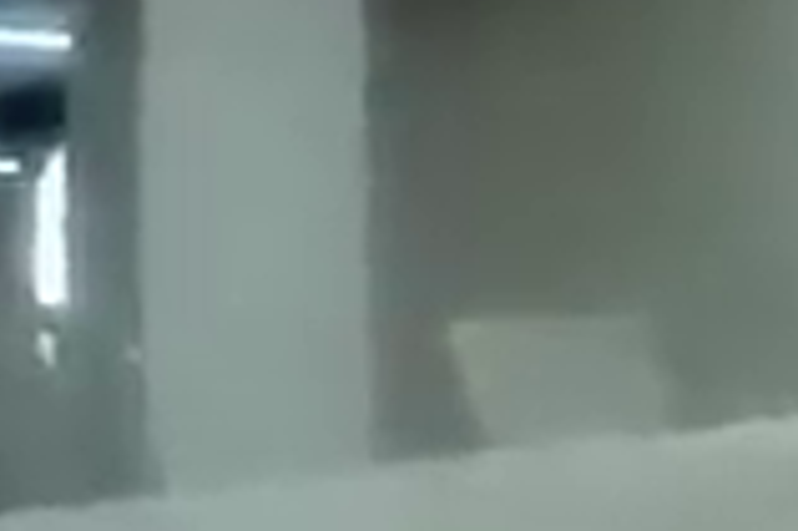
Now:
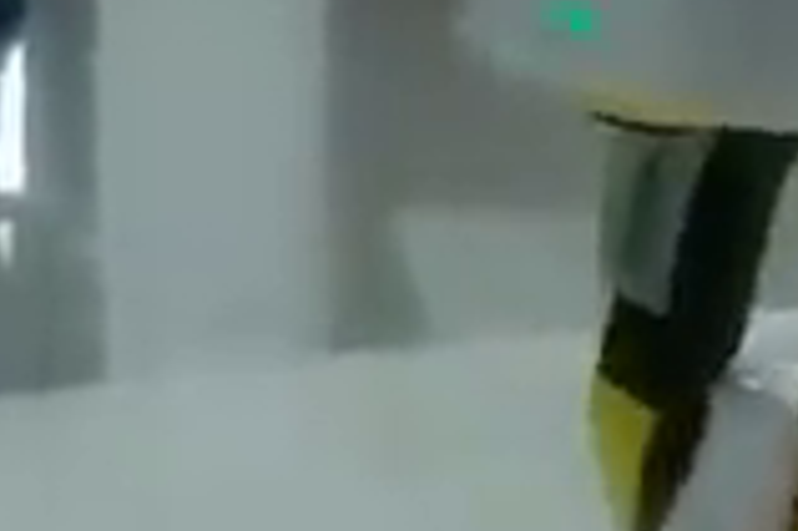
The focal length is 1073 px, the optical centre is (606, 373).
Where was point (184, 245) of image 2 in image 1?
[229, 354]
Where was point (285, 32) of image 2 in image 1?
[325, 142]
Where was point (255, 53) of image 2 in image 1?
[296, 162]
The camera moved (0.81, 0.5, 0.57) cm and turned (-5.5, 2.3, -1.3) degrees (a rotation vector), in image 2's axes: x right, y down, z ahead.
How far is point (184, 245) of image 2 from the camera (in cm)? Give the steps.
In image 1: (229, 354)
Lens distortion: too large to triangulate
Estimated depth: about 252.4 cm
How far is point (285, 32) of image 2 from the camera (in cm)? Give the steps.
In image 1: (325, 142)
Lens distortion: too large to triangulate
Estimated depth: about 267.6 cm
